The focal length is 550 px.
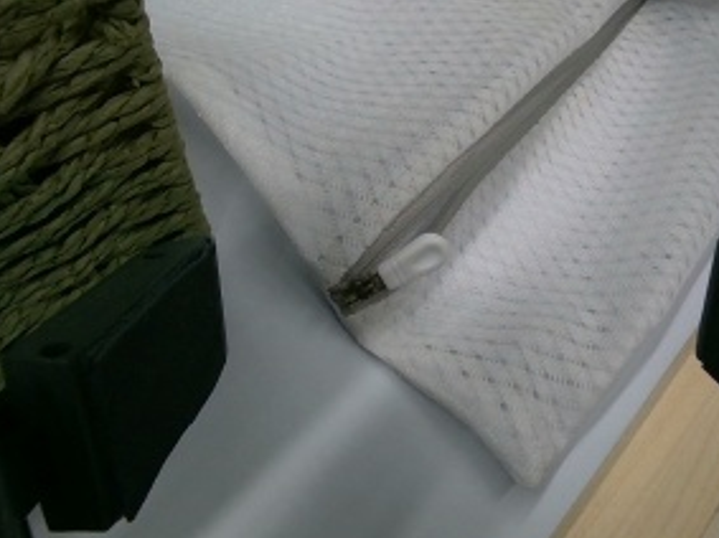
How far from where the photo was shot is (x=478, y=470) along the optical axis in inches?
5.94

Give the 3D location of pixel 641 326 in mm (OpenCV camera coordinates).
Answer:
(92, 19, 171)

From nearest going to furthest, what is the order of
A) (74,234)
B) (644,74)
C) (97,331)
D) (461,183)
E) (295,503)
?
(97,331), (74,234), (295,503), (461,183), (644,74)

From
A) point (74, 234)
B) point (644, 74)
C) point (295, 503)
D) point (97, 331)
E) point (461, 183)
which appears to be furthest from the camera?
point (644, 74)

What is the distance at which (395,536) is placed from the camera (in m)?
0.14

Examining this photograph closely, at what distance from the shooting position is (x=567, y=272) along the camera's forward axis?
179 mm

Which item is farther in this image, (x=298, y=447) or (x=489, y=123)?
(x=489, y=123)

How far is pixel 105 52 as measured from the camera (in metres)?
0.09

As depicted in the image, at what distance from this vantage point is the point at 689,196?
0.19 meters

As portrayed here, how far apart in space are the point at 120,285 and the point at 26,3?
0.04m

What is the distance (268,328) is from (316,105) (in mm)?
75

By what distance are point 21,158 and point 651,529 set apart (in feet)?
0.62

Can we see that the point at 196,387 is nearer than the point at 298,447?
Yes

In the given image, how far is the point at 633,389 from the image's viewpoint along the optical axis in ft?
0.53

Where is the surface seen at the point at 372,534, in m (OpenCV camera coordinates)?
(0.004, 0.069, 0.143)

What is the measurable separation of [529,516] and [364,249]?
0.09 metres

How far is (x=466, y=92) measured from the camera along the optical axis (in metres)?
0.18

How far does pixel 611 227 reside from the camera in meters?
0.18

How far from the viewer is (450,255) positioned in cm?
17.4

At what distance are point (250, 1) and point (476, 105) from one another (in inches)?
3.72

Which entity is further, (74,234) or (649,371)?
(649,371)

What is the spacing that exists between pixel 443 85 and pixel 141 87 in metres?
0.11

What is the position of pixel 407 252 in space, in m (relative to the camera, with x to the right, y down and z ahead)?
(0.015, -0.005, 0.166)
